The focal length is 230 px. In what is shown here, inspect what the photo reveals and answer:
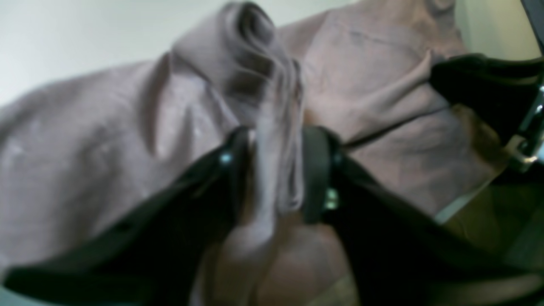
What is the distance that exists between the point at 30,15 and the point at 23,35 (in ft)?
0.040

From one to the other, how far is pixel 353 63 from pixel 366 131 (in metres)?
0.054

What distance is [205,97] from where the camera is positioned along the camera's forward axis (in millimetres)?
128

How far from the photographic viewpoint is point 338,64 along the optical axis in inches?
6.98

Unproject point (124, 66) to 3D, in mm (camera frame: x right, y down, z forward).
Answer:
(-86, -50, 129)

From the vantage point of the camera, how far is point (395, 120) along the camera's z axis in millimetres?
182

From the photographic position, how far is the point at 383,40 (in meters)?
0.190

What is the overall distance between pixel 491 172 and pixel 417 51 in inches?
5.32

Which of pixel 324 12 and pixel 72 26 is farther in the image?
pixel 324 12

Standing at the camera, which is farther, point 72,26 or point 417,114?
point 417,114

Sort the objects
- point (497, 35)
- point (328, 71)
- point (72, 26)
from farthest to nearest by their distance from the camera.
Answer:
1. point (497, 35)
2. point (328, 71)
3. point (72, 26)

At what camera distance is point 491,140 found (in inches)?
8.31

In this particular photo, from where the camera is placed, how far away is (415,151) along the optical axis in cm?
18.9

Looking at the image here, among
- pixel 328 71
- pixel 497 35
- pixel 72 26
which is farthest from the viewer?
pixel 497 35

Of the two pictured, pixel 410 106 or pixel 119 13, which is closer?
pixel 119 13

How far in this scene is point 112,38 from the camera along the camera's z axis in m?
0.132

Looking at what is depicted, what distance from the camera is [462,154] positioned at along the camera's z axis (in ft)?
0.675

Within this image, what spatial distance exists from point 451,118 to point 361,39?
104 mm

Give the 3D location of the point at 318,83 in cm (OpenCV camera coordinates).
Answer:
(3.1, -5.2, 16.9)

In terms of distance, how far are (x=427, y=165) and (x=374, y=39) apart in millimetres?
115

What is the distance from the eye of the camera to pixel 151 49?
0.138m

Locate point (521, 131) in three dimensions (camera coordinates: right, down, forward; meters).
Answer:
(0.192, -0.019, 0.177)
